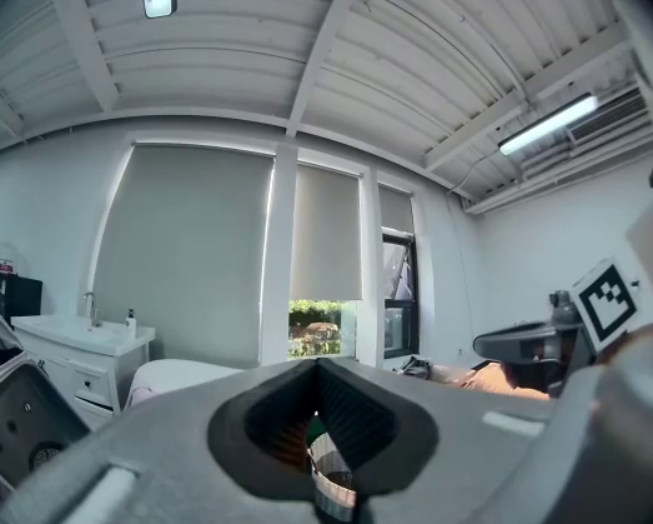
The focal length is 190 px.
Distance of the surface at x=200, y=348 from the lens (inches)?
48.0 inches.
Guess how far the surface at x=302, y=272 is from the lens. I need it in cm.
Approximately 168.4 centimetres.
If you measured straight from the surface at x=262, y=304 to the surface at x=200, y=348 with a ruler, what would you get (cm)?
Around 63.5 centimetres, point to point.
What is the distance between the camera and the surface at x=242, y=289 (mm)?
About 1448 millimetres.
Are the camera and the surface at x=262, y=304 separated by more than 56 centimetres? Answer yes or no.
Yes.
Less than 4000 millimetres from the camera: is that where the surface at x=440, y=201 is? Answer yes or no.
Yes.
